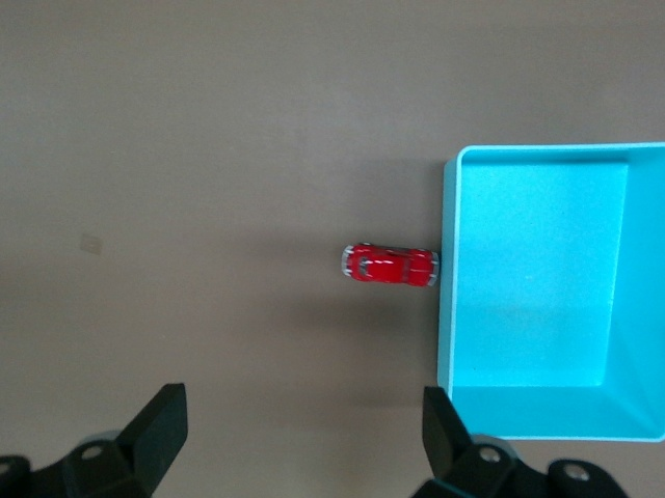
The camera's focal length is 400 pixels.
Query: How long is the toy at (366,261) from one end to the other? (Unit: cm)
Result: 11.7 centimetres
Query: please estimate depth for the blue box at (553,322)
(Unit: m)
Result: 0.519 metres
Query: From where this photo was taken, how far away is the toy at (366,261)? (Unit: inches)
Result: 18.8 inches
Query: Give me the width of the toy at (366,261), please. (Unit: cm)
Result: 4.4 centimetres
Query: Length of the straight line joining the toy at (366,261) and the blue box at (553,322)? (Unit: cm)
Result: 26.2 centimetres
